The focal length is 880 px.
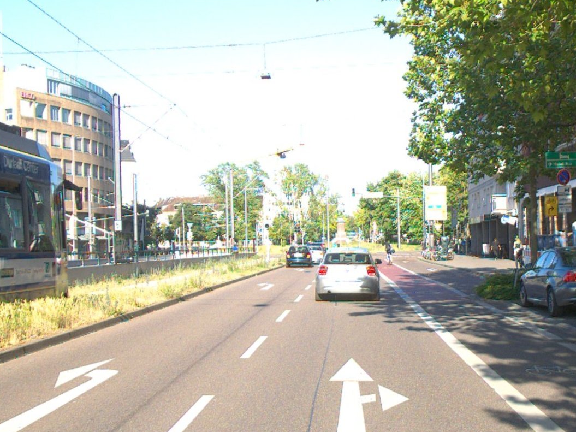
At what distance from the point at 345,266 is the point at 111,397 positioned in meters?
14.5

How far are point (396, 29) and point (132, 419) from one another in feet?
18.1

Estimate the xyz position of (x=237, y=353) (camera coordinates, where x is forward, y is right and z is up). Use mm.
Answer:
(12207, -696, -1807)

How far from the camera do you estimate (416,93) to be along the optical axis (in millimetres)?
26381

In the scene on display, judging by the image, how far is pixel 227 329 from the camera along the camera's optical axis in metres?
15.7

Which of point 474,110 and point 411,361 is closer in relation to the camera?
point 411,361

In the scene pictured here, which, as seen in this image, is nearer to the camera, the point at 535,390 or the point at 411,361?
the point at 535,390

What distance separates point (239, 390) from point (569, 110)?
18538mm

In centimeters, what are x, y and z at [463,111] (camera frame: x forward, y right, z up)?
(2434, 489, 280)

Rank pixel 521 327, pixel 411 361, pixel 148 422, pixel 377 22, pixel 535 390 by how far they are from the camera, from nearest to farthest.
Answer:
pixel 148 422
pixel 535 390
pixel 377 22
pixel 411 361
pixel 521 327

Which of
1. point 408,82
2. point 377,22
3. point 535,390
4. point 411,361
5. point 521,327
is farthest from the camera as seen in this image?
point 408,82

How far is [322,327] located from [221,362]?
17.3 ft

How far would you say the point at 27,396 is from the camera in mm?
8906

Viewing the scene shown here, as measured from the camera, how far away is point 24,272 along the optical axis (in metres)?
15.9

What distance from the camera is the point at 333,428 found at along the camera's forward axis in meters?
7.27

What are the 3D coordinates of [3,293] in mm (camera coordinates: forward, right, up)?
(14852, -4617, -1202)

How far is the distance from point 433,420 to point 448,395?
1.33 m

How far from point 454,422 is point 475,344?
6163 mm

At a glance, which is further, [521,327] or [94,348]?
[521,327]

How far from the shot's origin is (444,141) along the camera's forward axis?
24.5 meters

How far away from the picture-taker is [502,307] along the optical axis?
69.9 ft

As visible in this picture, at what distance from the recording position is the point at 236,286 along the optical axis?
30507mm

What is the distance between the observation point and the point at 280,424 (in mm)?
7414
